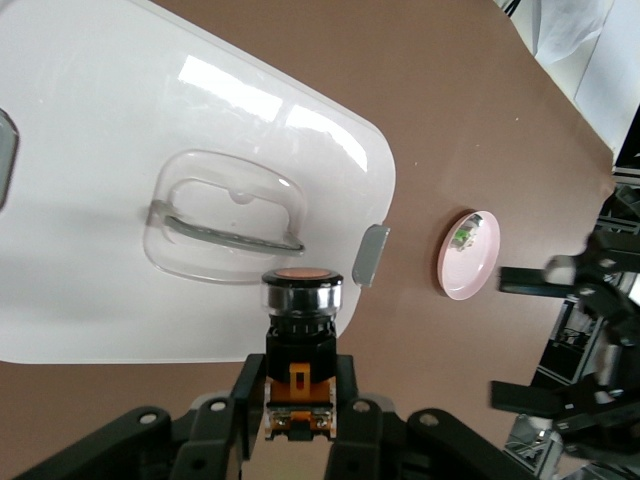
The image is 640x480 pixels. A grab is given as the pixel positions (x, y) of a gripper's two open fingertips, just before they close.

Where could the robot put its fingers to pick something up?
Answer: [[227, 257], [238, 221]]

